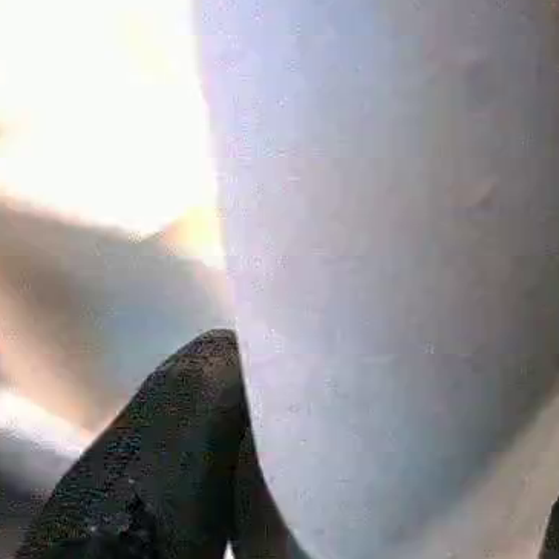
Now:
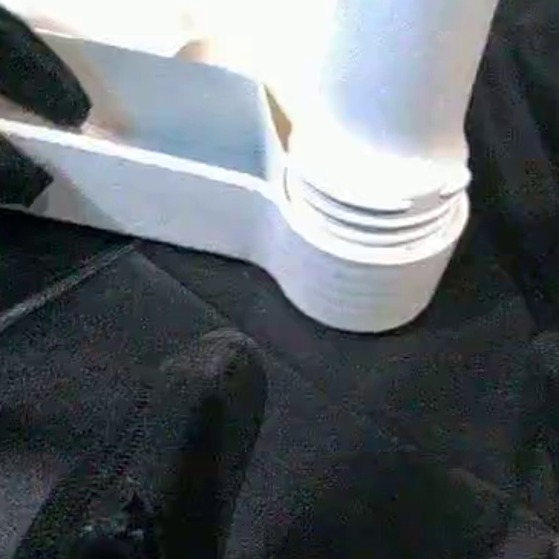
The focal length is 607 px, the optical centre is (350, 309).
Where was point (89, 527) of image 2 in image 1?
on the gripper
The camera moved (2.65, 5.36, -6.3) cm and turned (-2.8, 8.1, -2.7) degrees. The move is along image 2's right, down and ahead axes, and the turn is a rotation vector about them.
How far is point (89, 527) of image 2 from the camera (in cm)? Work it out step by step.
In image 1: it moves with the camera, so can't triangulate
Depth ≈ 6.4 cm
